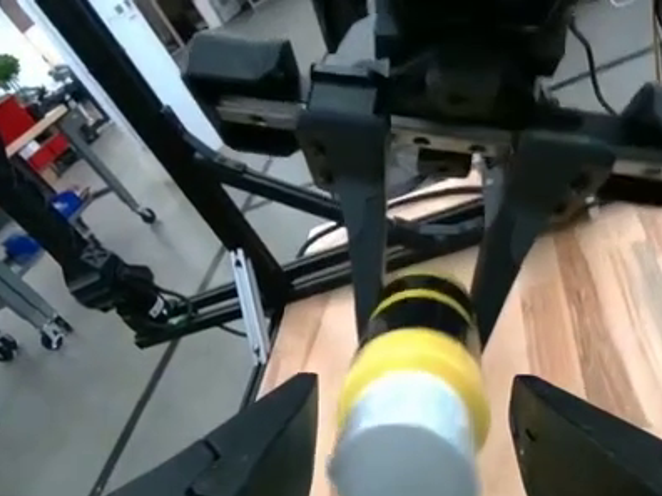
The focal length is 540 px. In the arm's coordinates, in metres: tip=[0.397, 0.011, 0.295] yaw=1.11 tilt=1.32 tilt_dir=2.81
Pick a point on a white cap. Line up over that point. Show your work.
White cap: pixel (403, 476)
Where the gripper would land: (417, 396)
Gap right in the picture ≈ -0.002 m
Gap up in the picture ≈ -0.021 m
Picture right, in the arm's axes = (cos(yaw), sin(yaw)) = (cos(1.11), sin(1.11)) = (0.445, 0.896)
Picture up, in the arm's axes = (-sin(yaw), cos(yaw)) = (-0.896, 0.445)
Move = gap right × picture right + gap up × picture up = -0.002 × (0.445, 0.896) + (-0.021) × (-0.896, 0.445) = (0.018, -0.011) m
New position = tip + move = (0.397, 0.011) + (0.018, -0.011) = (0.415, 0.000) m
Distance to move = √(0.018² + (-0.011)²) = 0.021 m
Lined up before moving (within 0.02 m)? 0.021 ≥ 0.02, so no
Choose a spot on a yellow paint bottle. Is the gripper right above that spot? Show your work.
Yellow paint bottle: pixel (415, 411)
Where the gripper would land: (417, 396)
Gap right in the picture ≈ 0.003 m
Gap up in the picture ≈ -0.015 m
Picture right, in the arm's axes = (cos(yaw), sin(yaw)) = (cos(1.11), sin(1.11)) = (0.445, 0.896)
Picture up, in the arm's axes = (-sin(yaw), cos(yaw)) = (-0.896, 0.445)
Move = gap right × picture right + gap up × picture up = 0.003 × (0.445, 0.896) + (-0.015) × (-0.896, 0.445) = (0.015, -0.004) m
New position = tip + move = (0.397, 0.011) + (0.015, -0.004) = (0.412, 0.007) m
Distance to move = √(0.015² + (-0.004)²) = 0.016 m
Lined up (within 0.02 m)? 0.016 < 0.02, so yes
